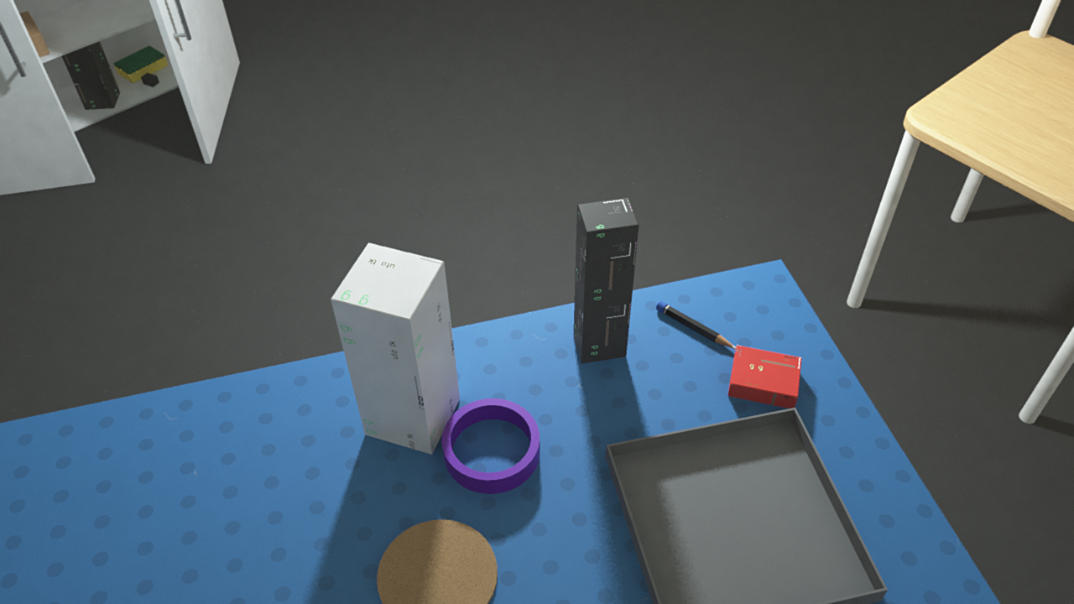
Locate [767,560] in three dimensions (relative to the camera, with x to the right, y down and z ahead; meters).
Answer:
(0.201, 0.225, 0.821)

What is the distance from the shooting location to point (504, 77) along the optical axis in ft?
8.084

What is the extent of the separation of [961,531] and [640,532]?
969mm

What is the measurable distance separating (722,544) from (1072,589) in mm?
987

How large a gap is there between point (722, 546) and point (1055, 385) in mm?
1086

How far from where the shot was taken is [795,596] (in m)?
0.799

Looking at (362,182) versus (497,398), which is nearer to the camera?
(497,398)

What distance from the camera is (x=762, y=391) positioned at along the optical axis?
3.036 ft

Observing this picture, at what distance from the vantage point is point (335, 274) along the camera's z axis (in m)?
1.984

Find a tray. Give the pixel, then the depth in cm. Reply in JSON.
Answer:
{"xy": [741, 517], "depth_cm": 85.0}

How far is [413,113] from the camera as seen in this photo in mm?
2362

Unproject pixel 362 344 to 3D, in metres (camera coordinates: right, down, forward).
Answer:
(-0.150, 0.036, 0.806)

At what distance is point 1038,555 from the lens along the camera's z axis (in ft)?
5.044

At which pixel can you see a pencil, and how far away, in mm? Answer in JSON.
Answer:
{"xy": [692, 324], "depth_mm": 997}

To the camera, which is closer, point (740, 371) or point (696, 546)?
point (696, 546)

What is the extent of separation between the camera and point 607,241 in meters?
0.849

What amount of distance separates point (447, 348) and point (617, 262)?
175 mm

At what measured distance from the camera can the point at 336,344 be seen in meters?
1.855

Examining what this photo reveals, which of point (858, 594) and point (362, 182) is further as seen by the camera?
point (362, 182)
